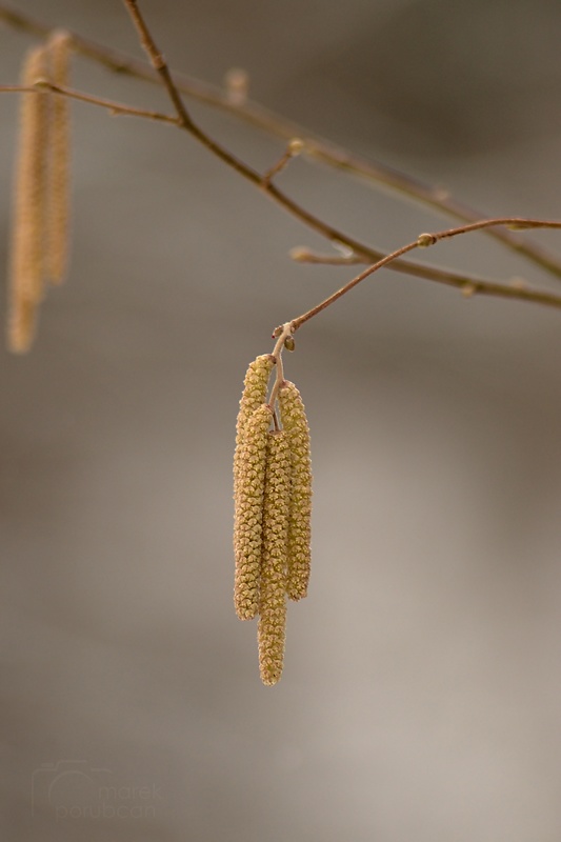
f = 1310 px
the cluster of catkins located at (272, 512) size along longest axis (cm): 6
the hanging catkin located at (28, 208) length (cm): 7
